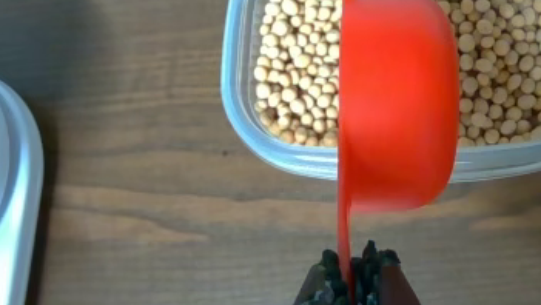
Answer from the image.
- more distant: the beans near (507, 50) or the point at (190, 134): The point at (190, 134).
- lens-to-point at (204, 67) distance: 309 mm.
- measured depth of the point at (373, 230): 257 mm.
